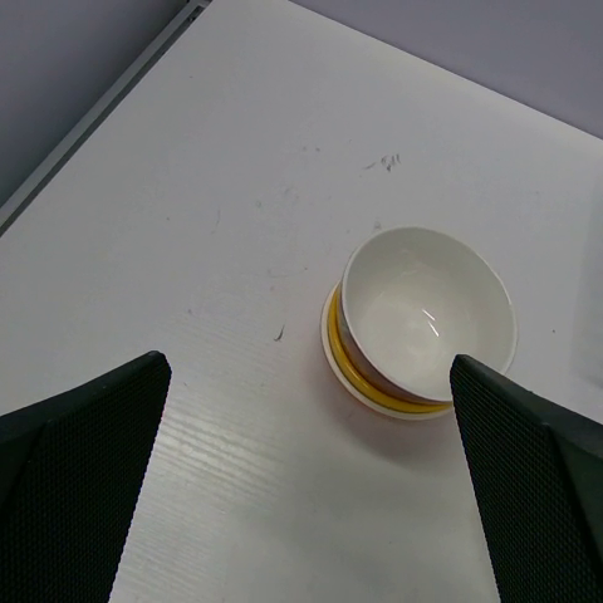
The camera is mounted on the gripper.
lateral correction for the white bowl at [425, 302]	Right
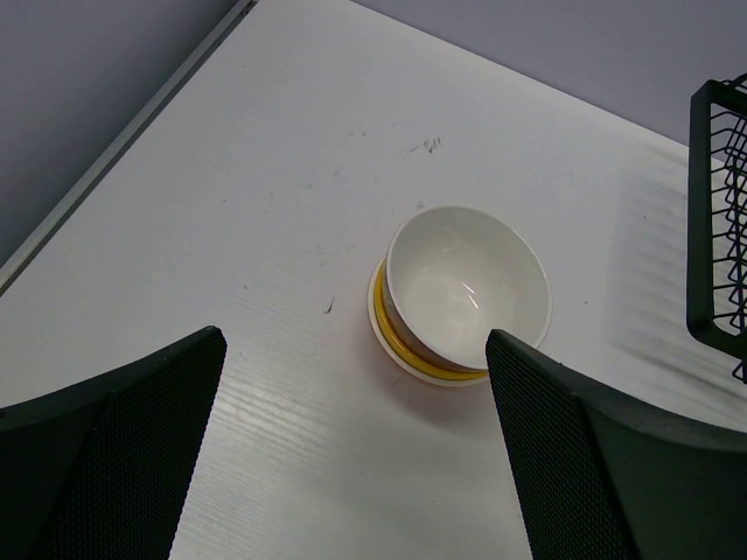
lateral correction for the white bowl at [462, 279]	Right
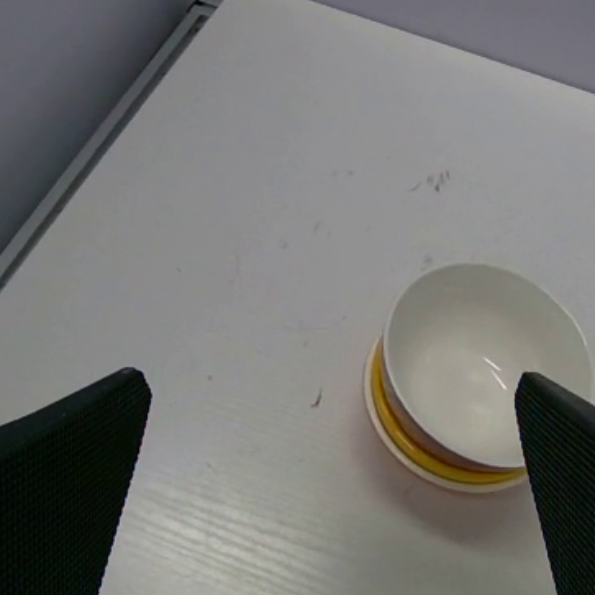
lateral correction for the white bowl at [472, 327]	Right
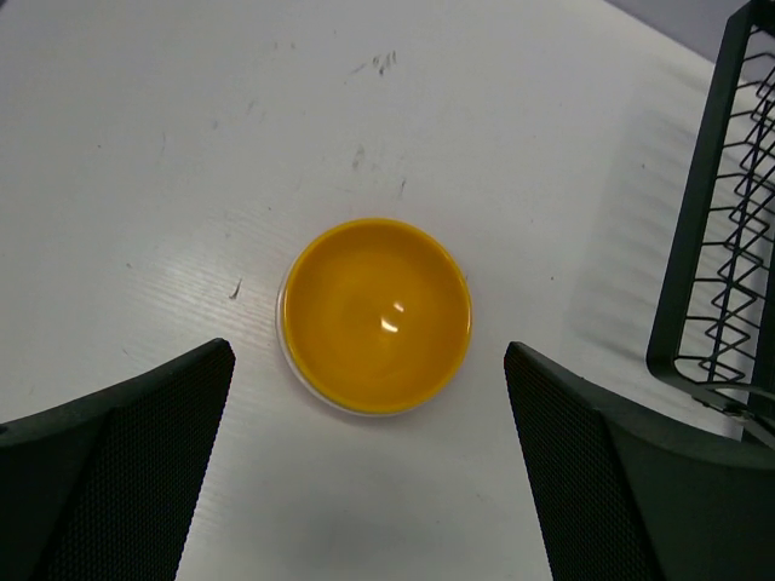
lateral correction for the dish rack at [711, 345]	Right
